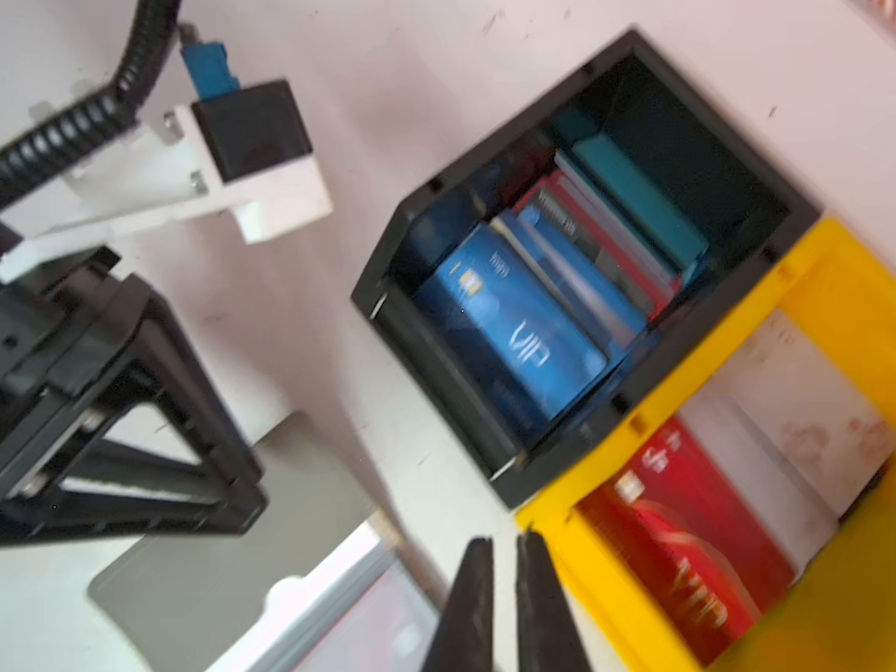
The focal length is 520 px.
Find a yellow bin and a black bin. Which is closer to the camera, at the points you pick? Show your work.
Yellow bin: at (825, 666), depth ≈ 19.2 cm
Black bin: at (622, 95), depth ≈ 27.9 cm
Depths: 19.2 < 27.9
Closer to the camera: yellow bin
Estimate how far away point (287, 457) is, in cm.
25.9
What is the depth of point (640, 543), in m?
0.248
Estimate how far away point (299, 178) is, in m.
0.178
